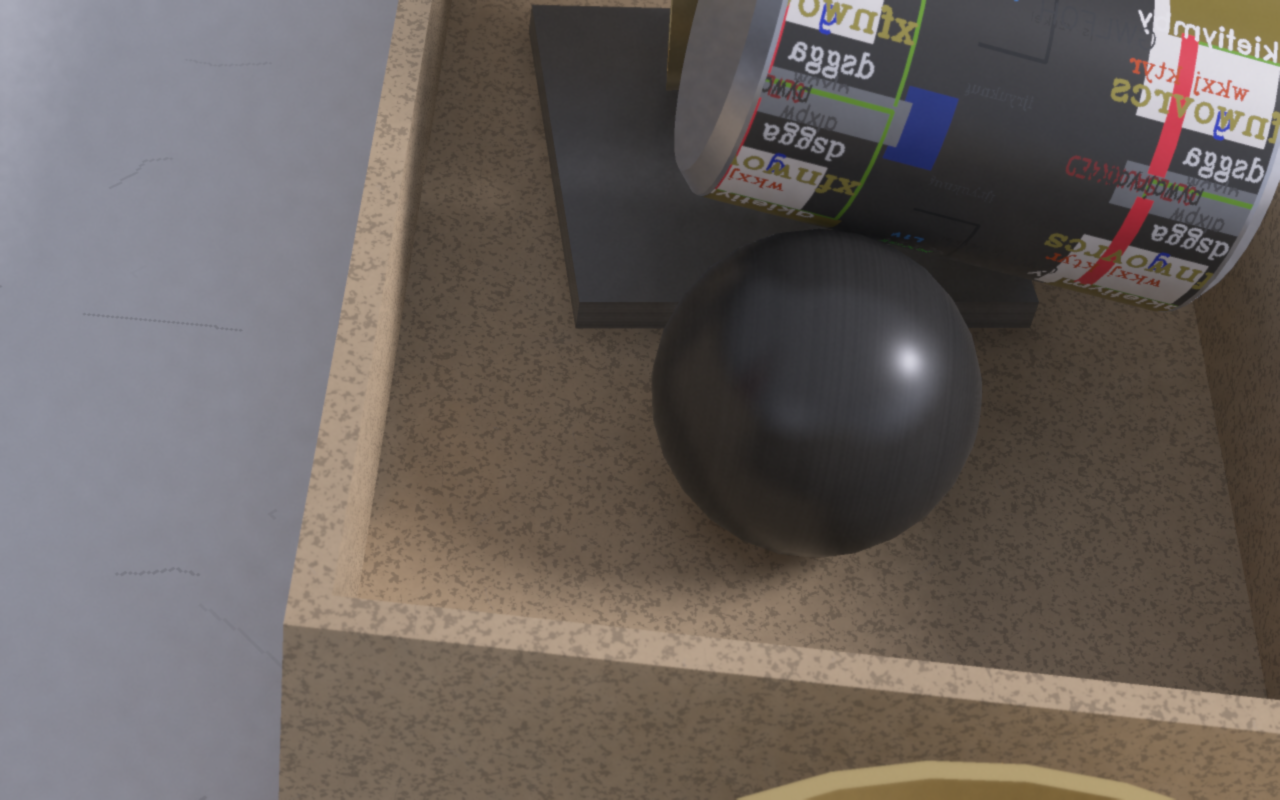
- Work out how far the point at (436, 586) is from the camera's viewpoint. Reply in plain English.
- Roughly 45.9 cm from the viewpoint.
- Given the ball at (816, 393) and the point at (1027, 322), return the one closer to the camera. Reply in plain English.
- The ball at (816, 393) is closer.
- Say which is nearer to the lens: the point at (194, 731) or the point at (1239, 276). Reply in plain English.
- Closer: the point at (194, 731)
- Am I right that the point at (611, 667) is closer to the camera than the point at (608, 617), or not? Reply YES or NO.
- YES
